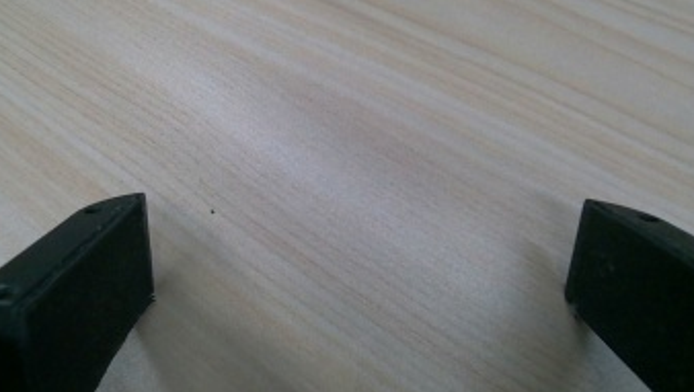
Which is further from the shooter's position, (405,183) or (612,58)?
(612,58)

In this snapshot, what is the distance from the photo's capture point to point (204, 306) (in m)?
0.096

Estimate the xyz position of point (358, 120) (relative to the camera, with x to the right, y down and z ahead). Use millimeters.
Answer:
(3, -20, 117)

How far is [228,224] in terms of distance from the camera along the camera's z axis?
103 mm

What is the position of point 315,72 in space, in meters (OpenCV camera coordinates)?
(-0.009, -0.034, 0.122)

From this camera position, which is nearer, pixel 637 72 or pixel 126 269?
pixel 126 269

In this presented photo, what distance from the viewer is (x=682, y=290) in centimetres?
6.7

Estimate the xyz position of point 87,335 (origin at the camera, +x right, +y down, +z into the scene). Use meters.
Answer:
(-0.038, 0.020, 0.063)

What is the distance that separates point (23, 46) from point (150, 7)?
38 mm

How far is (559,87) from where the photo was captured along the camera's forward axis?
4.96 inches

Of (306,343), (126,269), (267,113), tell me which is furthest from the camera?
(267,113)

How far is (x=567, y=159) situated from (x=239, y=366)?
9.3cm

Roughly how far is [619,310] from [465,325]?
3.0 cm

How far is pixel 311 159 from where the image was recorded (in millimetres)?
112

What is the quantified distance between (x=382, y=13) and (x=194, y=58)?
0.188 feet

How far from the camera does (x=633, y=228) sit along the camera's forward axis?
0.074 m

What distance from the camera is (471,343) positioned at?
0.097 m

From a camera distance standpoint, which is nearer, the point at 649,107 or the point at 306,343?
the point at 306,343

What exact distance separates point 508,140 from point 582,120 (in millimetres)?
22

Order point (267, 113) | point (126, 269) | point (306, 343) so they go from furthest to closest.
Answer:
1. point (267, 113)
2. point (306, 343)
3. point (126, 269)

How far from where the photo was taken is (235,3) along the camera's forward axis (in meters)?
0.131

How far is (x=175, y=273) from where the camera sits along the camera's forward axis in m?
0.098

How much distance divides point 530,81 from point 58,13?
0.139m
